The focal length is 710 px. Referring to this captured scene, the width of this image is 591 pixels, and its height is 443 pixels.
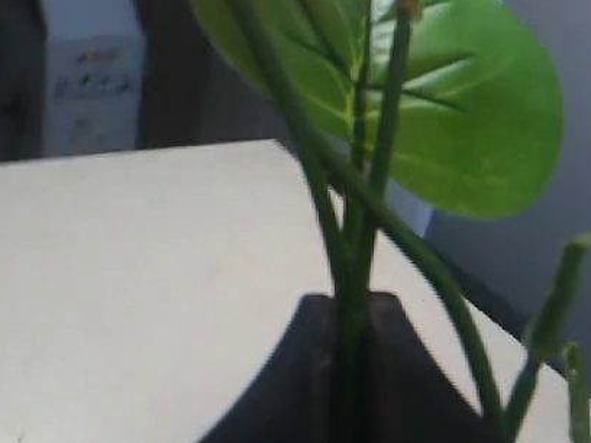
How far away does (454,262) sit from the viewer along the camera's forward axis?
3.646 feet

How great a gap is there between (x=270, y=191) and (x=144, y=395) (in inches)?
13.22

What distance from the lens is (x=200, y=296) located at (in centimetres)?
62.7

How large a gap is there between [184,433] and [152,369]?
0.211ft

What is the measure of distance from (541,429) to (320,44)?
514mm

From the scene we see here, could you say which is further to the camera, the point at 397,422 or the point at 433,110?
the point at 433,110

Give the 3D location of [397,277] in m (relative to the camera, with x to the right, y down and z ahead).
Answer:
(0.101, 0.055, 0.709)

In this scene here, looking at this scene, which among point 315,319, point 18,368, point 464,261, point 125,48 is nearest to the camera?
point 315,319

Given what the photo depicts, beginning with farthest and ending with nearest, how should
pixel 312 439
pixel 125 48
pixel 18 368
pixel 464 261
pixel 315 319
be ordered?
pixel 125 48 > pixel 464 261 > pixel 18 368 > pixel 315 319 > pixel 312 439

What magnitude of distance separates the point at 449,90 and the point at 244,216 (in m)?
0.633

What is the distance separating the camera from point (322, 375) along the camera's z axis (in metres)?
0.091

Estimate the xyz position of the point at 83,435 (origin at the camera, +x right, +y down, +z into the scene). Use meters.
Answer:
(-0.133, 0.134, 0.485)

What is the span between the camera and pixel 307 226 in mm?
759

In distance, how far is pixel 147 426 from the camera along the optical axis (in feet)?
1.638

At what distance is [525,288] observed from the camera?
1.005 metres

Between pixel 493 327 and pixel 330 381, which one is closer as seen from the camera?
pixel 330 381

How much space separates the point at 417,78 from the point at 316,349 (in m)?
0.056

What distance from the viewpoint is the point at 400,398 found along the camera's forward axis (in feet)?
0.279

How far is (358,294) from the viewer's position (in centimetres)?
11.4

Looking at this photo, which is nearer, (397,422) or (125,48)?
(397,422)

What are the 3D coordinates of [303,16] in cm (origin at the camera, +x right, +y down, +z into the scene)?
(0.1, -3.4, 11.6)

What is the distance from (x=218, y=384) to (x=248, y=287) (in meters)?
0.123

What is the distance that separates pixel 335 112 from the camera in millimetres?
119
